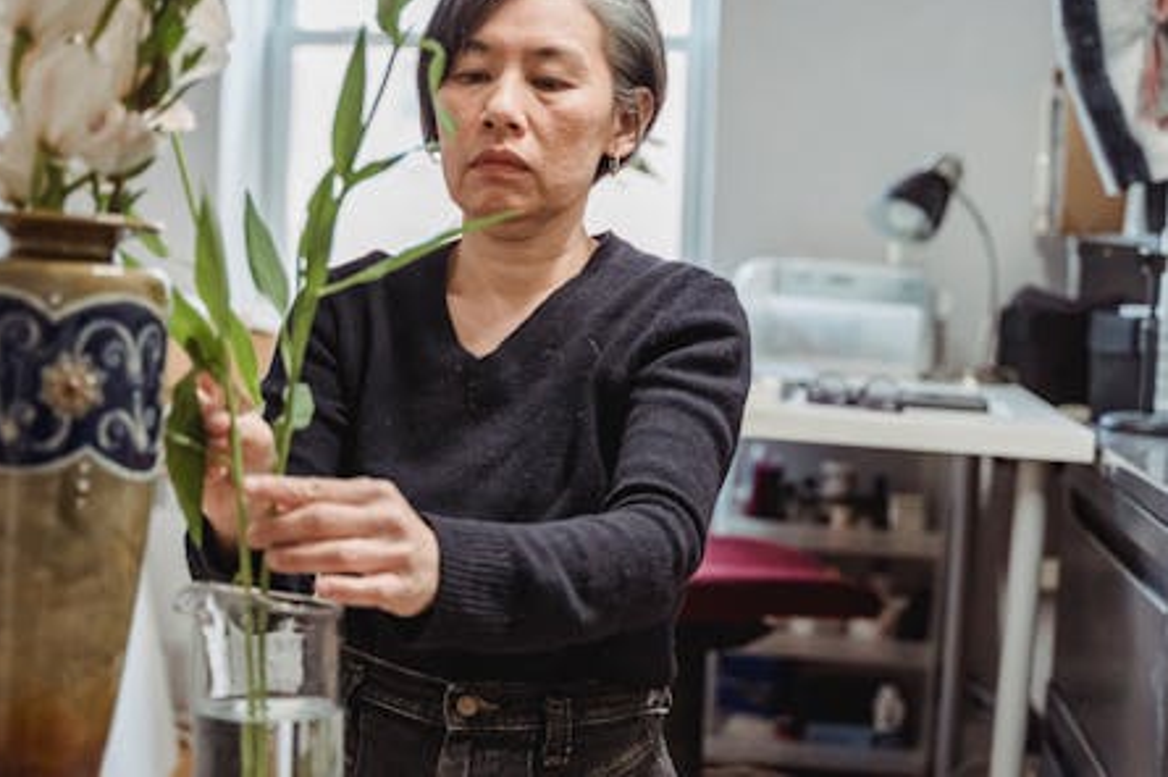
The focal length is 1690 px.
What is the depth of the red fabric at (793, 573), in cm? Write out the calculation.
Opposite edges: (683, 604), (880, 599)
Actual size ≈ 33.9 cm
Size in pixels = √((880 - 683)² + (604 - 599)²) = 197 px
Depth = focal length × actual size / size in pixels = 1690 × 33.9 / 197 = 290.8 cm
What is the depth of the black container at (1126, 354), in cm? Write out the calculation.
Opposite edges: (1122, 305), (1121, 411)
Actual size ≈ 20.3 cm
Size in pixels = √((1122 - 1121)² + (411 - 305)²) = 106 px
Depth = focal length × actual size / size in pixels = 1690 × 20.3 / 106 = 323.7 cm
